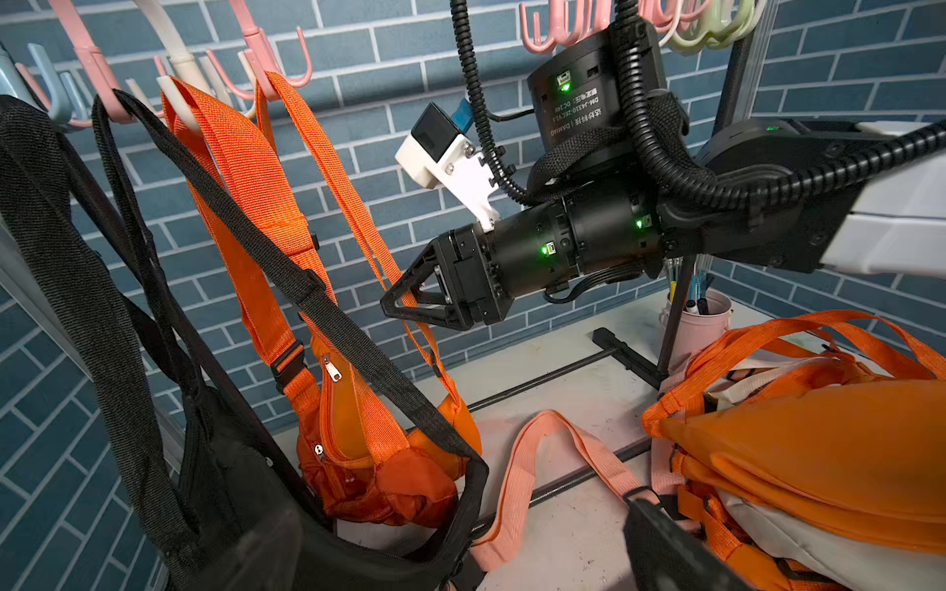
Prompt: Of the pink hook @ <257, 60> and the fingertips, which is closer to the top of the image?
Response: The pink hook @ <257, 60>.

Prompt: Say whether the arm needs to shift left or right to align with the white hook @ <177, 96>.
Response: Left.

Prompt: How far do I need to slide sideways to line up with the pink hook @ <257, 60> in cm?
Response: 14.2 cm left.

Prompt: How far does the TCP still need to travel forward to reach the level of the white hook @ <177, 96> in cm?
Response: 18.9 cm.

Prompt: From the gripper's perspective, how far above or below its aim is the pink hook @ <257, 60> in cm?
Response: 13.3 cm up.

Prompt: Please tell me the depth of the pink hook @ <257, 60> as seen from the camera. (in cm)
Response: 23.0 cm.

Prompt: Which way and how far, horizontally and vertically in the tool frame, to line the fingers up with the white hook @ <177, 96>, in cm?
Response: 18.4 cm left and 11.0 cm up.

